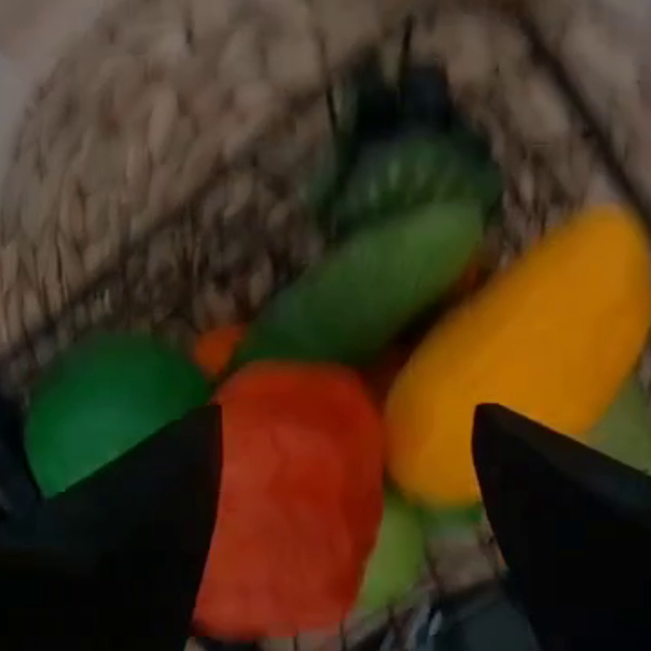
Q: Suppose the picture is shown in a mirror. Does the lime @ x=107, y=407 then appear on the right?
A: yes
Q: If the lime @ x=107, y=407 is to end up where the cucumber @ x=378, y=272 is now, must it go right or left in the camera view?
A: right
Q: Which way, left or right, should the view swing so the shot moves off the yellow squash @ x=532, y=353 and onto the cucumber @ x=378, y=272?
A: left
Q: Swinging the camera to the left, is the yellow squash @ x=532, y=353 lost from view later or earlier than the middle of the current shot?
A: earlier
